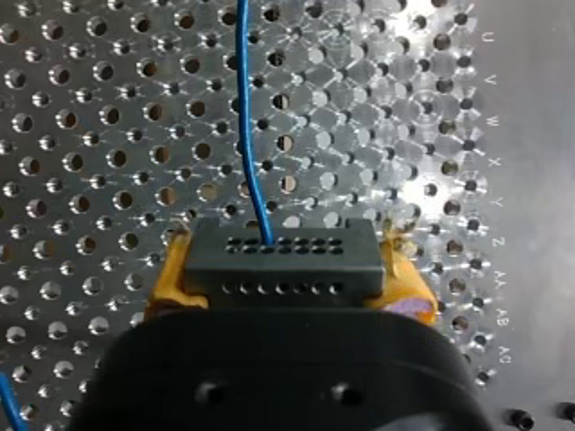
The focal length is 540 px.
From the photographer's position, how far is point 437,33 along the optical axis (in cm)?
26.1

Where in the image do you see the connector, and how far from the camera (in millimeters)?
[279, 261], 112 millimeters

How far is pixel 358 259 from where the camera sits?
0.371ft

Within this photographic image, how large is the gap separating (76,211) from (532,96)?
0.752 ft

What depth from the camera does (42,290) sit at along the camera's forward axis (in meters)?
0.260

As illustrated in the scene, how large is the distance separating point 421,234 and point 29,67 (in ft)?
0.665

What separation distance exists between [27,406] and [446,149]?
0.244 m

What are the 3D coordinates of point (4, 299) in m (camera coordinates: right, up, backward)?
(-0.137, -0.040, -0.259)

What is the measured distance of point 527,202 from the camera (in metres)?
0.274

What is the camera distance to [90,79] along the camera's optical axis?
25.1 cm

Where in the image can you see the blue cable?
(247, 135)

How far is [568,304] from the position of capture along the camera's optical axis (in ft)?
0.923

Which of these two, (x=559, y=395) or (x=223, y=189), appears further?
(x=559, y=395)

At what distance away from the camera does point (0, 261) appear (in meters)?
0.257

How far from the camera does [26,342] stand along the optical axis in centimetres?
26.2

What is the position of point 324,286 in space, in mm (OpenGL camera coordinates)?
(8, -15, -111)

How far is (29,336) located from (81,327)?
0.025 metres

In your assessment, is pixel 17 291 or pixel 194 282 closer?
pixel 194 282

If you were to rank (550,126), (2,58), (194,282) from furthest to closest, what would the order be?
(550,126)
(2,58)
(194,282)
